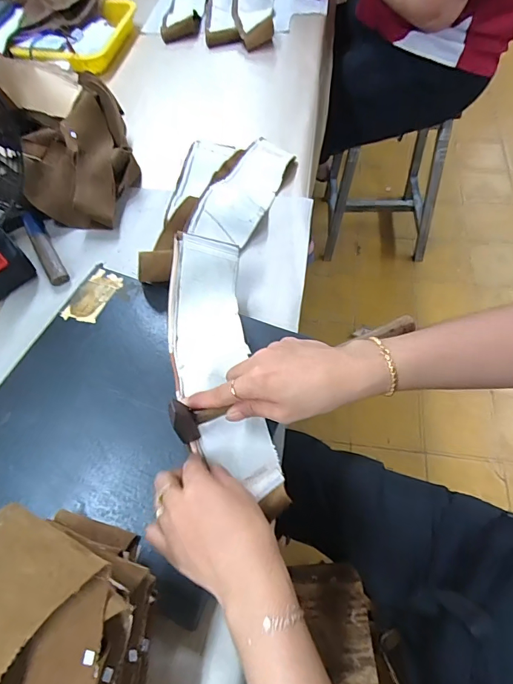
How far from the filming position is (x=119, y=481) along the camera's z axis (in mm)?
402

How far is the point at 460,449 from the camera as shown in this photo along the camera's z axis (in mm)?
1110

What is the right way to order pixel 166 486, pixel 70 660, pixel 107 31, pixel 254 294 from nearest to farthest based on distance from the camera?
1. pixel 70 660
2. pixel 166 486
3. pixel 254 294
4. pixel 107 31

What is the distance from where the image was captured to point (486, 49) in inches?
35.28

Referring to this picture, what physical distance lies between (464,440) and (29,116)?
3.945 ft

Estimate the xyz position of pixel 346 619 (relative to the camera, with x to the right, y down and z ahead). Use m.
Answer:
(0.115, 0.356, 0.533)

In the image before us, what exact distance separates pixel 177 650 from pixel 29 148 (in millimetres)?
699

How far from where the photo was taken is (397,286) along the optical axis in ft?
4.757

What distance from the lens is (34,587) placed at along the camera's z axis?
26.1 cm

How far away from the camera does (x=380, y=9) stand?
0.866m

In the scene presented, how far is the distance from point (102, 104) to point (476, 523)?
79.9cm

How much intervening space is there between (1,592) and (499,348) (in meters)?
0.399

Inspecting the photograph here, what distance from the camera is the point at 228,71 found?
885 millimetres

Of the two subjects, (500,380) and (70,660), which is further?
(500,380)

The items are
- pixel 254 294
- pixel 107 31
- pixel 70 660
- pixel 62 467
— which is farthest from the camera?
pixel 107 31

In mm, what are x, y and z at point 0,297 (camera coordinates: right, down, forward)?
(-333, -57, 539)

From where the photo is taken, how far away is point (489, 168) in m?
1.649

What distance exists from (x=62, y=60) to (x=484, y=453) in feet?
4.337

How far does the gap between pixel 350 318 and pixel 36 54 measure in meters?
1.060

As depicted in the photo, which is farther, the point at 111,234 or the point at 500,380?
the point at 111,234

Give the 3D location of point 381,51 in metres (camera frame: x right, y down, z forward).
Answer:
(0.277, -0.642, 0.917)

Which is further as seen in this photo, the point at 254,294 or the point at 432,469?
the point at 432,469

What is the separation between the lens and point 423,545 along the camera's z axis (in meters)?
0.530
